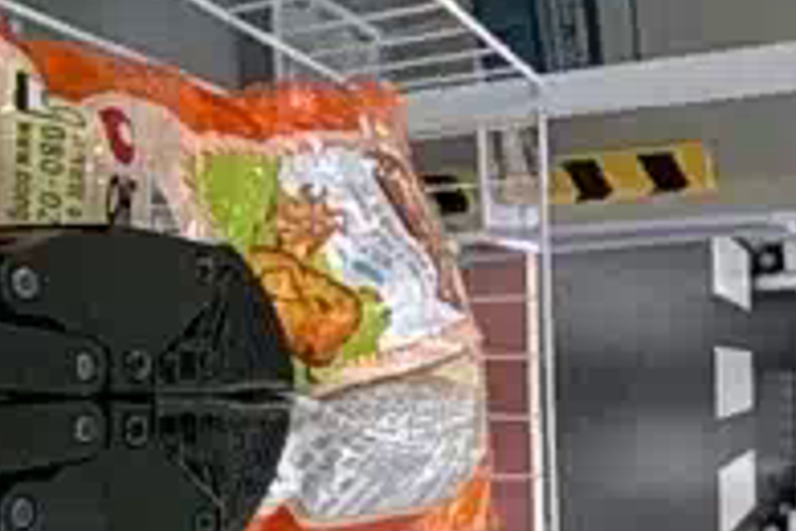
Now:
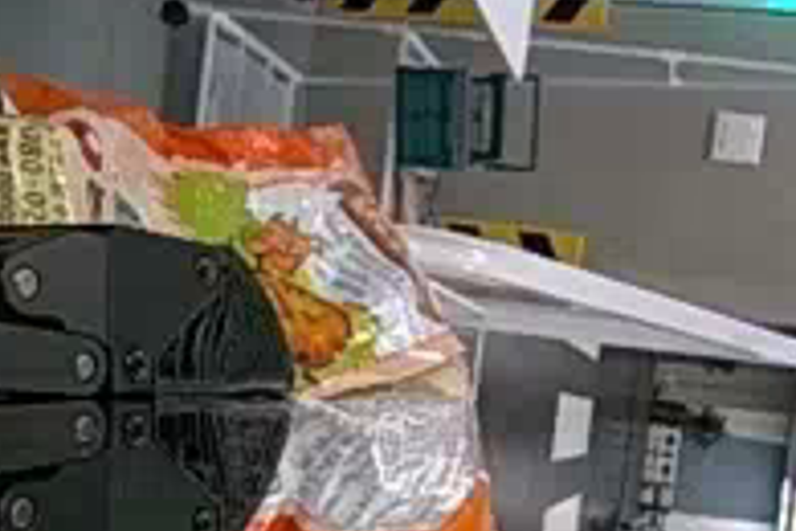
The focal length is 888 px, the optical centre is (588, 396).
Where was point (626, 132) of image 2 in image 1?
[741, 18]
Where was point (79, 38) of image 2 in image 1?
[138, 19]
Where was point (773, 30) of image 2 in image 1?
out of view
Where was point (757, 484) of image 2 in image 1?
out of view
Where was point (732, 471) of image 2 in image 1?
out of view
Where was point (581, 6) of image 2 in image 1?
out of view
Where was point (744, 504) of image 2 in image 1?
out of view
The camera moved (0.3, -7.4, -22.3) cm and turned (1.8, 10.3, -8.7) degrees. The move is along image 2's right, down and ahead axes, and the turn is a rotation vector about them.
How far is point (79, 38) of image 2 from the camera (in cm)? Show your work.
Match in image 1: (138, 19)
Lens distortion: small
Corrected for the turn = (138, 19) rotated by (-1.8, -10.3, 8.7) degrees = (-6, -70)
Disparity in y = -70 - 38 = -108 px
Pixels from centre = -70 - 396 = -466 px
Depth = (focal length · move down - pixels from centre · move ahead) / disparity = (888 · (-7.4) - (-466) · (-22.3)) / (-108) = (-6571.2 - 10391.8) / (-108) = -16963 / (-108) = 157.1 cm
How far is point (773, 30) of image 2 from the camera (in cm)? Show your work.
Match in image 1: out of view, so can't triangulate
Estimated depth ≈ 221.1 cm
